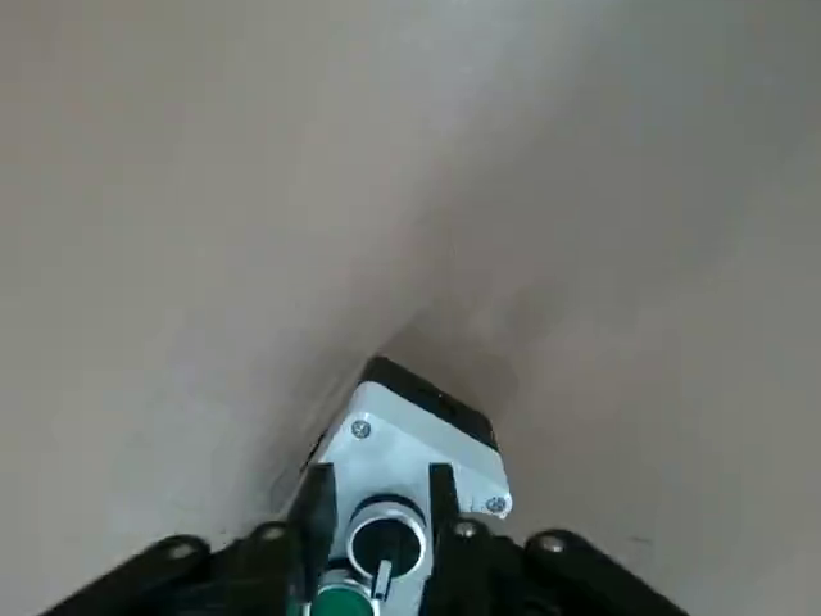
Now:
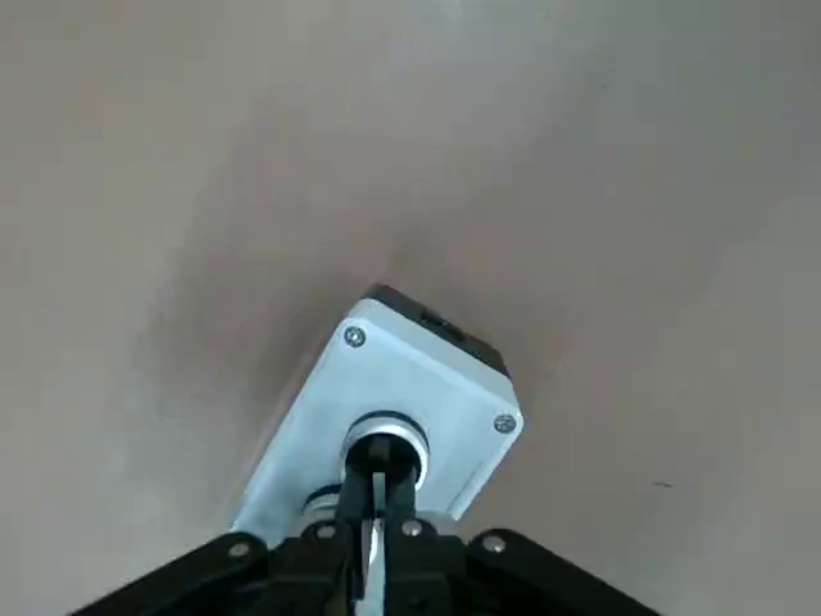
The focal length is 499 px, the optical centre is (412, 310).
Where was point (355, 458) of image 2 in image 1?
[362, 543]
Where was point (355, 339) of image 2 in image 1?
[362, 431]
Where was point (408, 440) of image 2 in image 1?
[408, 525]
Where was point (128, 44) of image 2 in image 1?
[148, 137]
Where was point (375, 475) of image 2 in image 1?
[379, 557]
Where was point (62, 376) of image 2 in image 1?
[75, 438]
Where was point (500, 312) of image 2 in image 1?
[491, 382]
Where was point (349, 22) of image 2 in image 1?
[354, 121]
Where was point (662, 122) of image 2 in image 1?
[639, 214]
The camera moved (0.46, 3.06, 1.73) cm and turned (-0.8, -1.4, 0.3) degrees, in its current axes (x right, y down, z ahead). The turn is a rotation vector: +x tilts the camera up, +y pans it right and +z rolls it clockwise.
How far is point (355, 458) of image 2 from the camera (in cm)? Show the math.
In image 1: (362, 543)
Lens distortion: small
Without the rotation = (362, 543) rotated by (0.8, 1.4, -0.3) degrees = (376, 534)
Parallax in y = 534 - 458 = 76 px
Pixels from centre = 534 - 310 = 224 px
Depth = (focal length × move down - pixels from centre × move ahead) / parallax = (499 × 3.06 - 224 × 1.73) / 76 = (1526.94 - 387.52) / 76 = 1139.42 / 76 = 15.0 cm
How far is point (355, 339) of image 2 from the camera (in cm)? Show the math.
In image 1: (362, 431)
Lens distortion: small
Without the rotation = (362, 431) rotated by (0.8, 1.4, -0.3) degrees = (375, 424)
Parallax in y = 424 - 339 = 85 px
Pixels from centre = 424 - 310 = 114 px
Depth = (focal length × move down - pixels from centre × move ahead) / parallax = (499 × 3.06 - 114 × 1.73) / 85 = (1526.94 - 197.22) / 85 = 1329.72 / 85 = 15.6 cm
